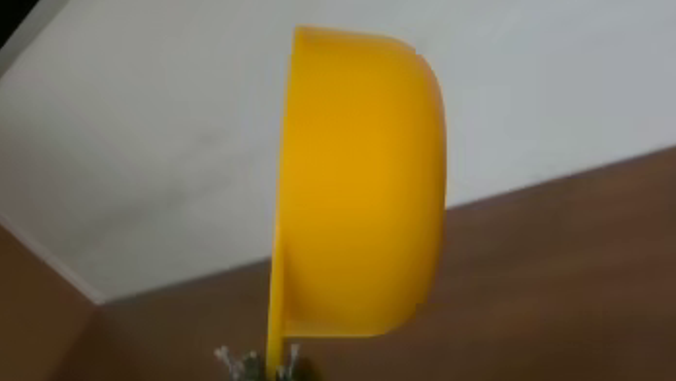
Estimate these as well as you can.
Figure out the depth difference between point (187, 280) and the closer point (494, 290)
401 mm
So how much further back is point (136, 306) than point (575, 199), then?
440 mm
What's the distance to point (185, 356) from the camera position?
719 mm
For point (585, 177) and point (379, 240), which is farther from the camera?
point (585, 177)
how far point (494, 290) from point (575, 199)
96 mm
